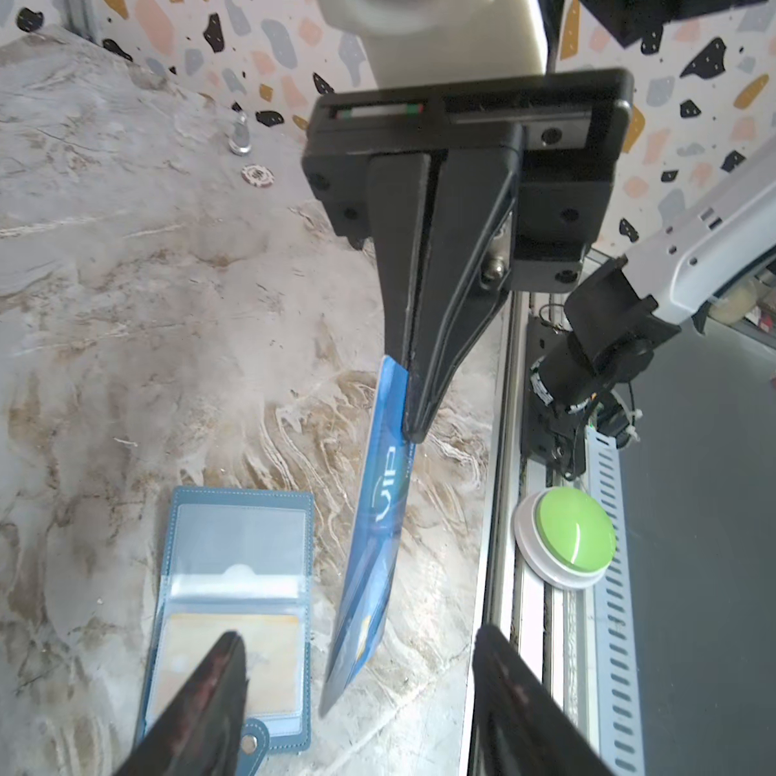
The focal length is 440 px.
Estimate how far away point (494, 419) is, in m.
0.463
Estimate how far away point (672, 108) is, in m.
0.564
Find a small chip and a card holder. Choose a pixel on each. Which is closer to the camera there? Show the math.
Small chip: pixel (256, 174), depth ≈ 55.8 cm
Card holder: pixel (240, 537), depth ≈ 31.7 cm
Depths: 31.7 < 55.8
Answer: card holder
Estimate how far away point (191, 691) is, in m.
0.076
